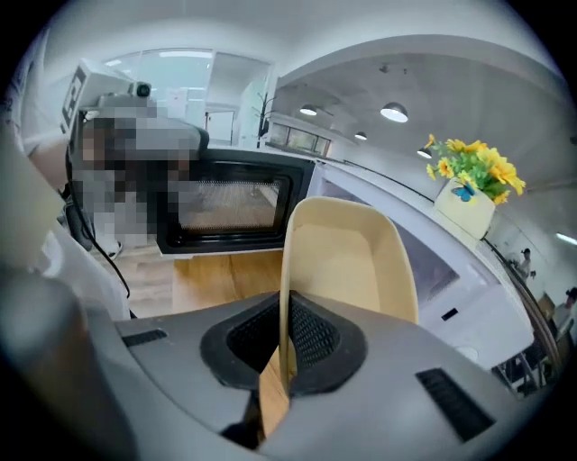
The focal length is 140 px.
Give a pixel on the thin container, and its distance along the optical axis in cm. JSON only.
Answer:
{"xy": [347, 261], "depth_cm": 15.8}

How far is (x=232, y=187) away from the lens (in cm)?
23.2

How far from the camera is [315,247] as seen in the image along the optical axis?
15.9cm

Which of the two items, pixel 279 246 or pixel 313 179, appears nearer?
pixel 313 179

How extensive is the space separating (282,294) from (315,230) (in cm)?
9.2

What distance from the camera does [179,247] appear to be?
9.01 inches

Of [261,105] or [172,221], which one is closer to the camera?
[172,221]

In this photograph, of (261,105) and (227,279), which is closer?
(227,279)

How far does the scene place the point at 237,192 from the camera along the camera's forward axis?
241mm

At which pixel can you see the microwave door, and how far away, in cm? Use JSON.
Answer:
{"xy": [225, 203], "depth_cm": 24.6}

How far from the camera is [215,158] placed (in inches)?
7.38

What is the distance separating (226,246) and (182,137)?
0.769 ft

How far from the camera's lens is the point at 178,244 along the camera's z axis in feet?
0.75

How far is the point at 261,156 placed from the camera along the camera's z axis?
0.689ft

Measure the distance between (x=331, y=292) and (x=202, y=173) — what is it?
10.14 inches

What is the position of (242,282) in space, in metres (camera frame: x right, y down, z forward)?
(-0.102, 0.119, 0.274)

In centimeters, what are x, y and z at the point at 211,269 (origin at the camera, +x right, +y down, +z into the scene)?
(-17.7, 9.5, 27.5)

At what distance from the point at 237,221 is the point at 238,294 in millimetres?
151

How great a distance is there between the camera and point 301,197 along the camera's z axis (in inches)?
11.18
